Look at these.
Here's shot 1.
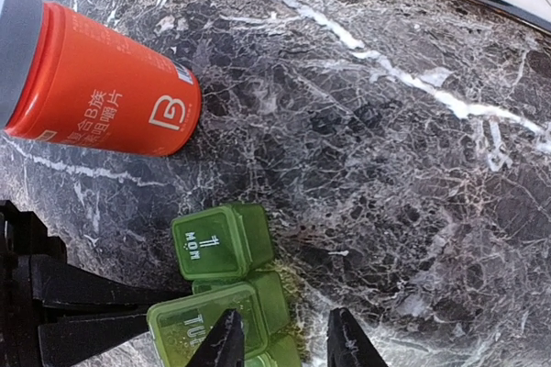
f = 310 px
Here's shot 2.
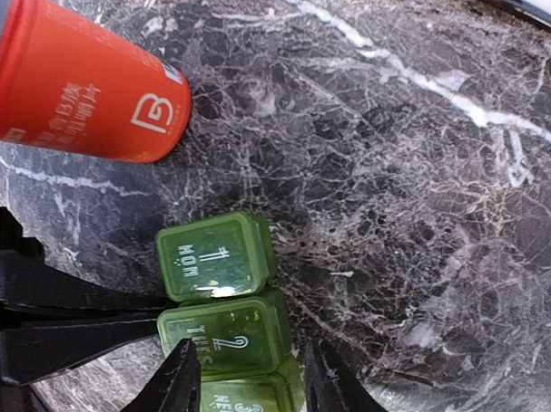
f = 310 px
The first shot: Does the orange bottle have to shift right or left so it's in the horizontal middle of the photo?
right
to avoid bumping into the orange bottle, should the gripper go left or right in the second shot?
right
